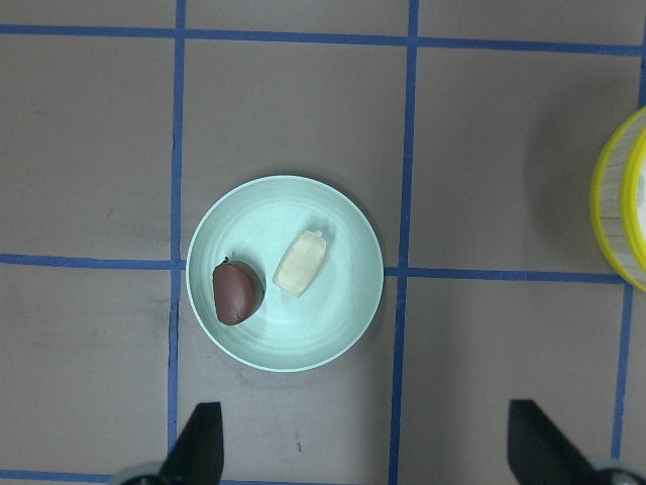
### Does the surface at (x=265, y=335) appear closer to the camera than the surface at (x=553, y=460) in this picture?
Nope.

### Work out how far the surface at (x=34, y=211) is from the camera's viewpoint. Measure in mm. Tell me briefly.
497 mm or so.

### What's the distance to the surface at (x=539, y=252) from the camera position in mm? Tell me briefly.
The depth is 497 mm.

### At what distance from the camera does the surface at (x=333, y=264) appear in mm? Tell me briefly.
The surface at (x=333, y=264) sits about 496 mm away.

